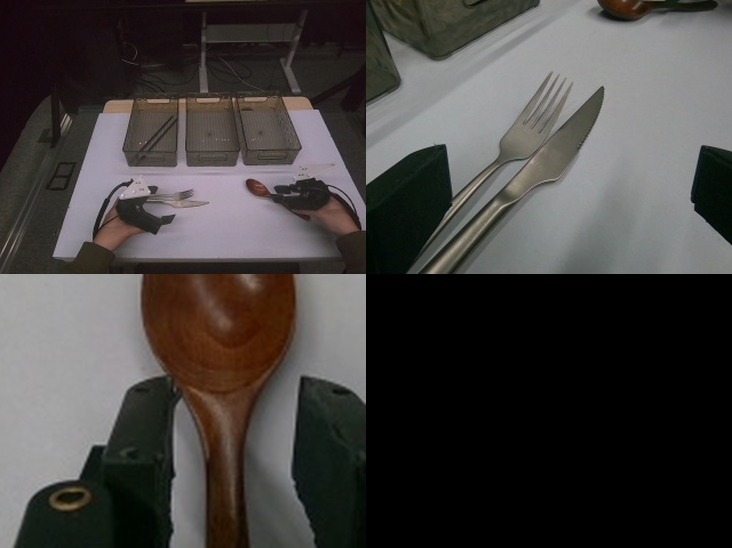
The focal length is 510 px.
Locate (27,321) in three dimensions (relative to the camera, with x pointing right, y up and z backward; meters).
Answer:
(-0.046, 0.026, -0.149)

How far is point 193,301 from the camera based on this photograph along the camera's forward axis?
12.2cm

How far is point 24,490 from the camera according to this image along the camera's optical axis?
0.128 m

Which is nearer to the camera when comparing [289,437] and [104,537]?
[104,537]

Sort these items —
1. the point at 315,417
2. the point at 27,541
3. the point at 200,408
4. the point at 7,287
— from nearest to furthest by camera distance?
the point at 27,541 → the point at 315,417 → the point at 200,408 → the point at 7,287

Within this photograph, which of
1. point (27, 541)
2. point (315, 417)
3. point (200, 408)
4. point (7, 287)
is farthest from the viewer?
point (7, 287)

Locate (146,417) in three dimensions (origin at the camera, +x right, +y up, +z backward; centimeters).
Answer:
(-0.6, -0.1, -8.4)

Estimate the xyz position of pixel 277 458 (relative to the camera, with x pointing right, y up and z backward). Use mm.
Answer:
(21, -10, -112)

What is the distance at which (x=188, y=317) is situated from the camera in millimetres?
121

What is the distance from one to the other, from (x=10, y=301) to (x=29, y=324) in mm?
12

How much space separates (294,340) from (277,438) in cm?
3.5

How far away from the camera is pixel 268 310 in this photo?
0.119 meters

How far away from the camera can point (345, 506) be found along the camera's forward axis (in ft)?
0.238

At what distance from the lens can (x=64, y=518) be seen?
0.064 metres

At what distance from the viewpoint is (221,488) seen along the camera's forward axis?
10.6 cm

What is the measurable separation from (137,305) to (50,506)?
9.2cm

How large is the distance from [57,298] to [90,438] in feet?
0.157

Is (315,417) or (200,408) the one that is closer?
(315,417)

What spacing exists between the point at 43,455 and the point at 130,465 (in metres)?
0.066

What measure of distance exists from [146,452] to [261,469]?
0.043m

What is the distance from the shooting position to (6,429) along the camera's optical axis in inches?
5.32

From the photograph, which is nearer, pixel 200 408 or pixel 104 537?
pixel 104 537

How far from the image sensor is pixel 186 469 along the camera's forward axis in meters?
0.108
